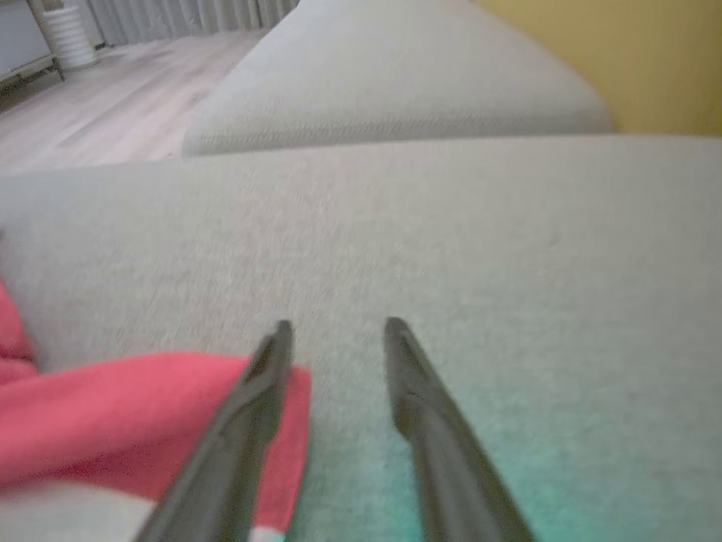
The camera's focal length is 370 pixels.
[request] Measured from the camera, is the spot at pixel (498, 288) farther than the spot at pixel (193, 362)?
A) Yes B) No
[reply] A
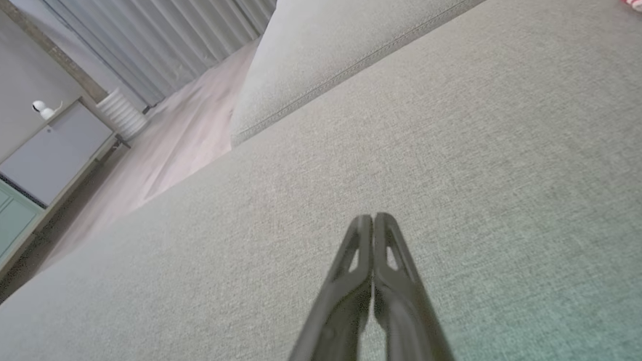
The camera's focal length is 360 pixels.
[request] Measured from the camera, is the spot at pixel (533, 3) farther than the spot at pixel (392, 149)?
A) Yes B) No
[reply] A
